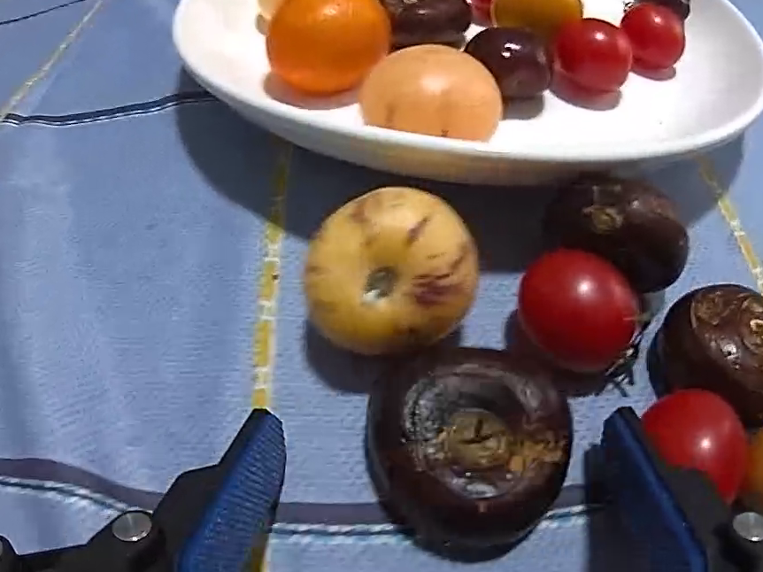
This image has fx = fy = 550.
[request] If you stretched a string from the dark purple fruit seen at (516, 54) straight to the white oval plate seen at (722, 82), how long would it be in mm? No need to be exact.
[reply] Approx. 95 millimeters
[request] Tell me the distance from the viewpoint to the white oval plate seen at (722, 82). Answer in mm. No need to be exact.
[reply] Approx. 197 millimeters
[request] narrower than 59 millimeters, the small tan fruit seen at (393, 262)? Return a boolean.
[reply] True
[request] Estimate how far from the lens the dark purple fruit seen at (516, 54) is. Answer in mm. No need to be exact.
[reply] Approx. 174 millimeters
[request] Tell me the distance from the viewpoint to the dark round fruit seen at (619, 219). Answer in mm. No need to be exact.
[reply] Approx. 127 millimeters
